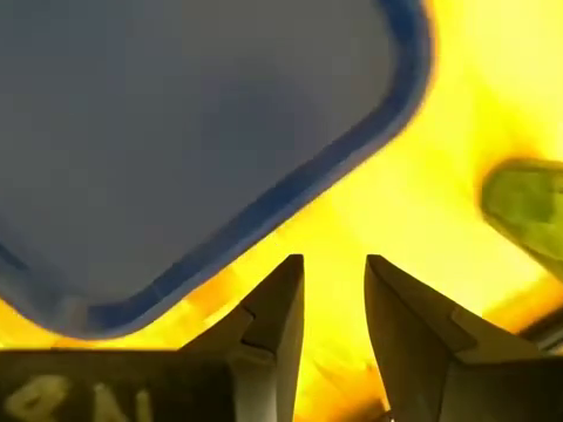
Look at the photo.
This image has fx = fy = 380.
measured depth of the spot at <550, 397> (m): 0.035
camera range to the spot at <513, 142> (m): 0.284
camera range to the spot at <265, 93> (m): 0.263
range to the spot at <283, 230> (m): 0.295
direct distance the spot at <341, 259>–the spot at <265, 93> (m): 0.142
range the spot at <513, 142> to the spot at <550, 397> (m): 0.300
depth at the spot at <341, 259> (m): 0.306
